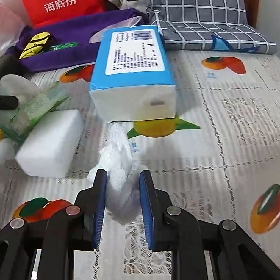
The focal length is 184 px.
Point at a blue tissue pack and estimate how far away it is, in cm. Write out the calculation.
Position in the image: (132, 75)
Edge pixels: (91, 77), (171, 70)
Size in pixels = √((171 - 91)² + (77 - 70)²) = 80 px
Physical size ≈ 8.6 cm
Distance from the camera = focal length × physical size / size in pixels = 184 × 8.6 / 80 = 19.8 cm
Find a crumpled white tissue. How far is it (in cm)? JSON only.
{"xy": [119, 165], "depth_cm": 11.6}
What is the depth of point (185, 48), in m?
0.297
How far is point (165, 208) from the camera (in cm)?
7.7
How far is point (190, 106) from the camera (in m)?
0.223
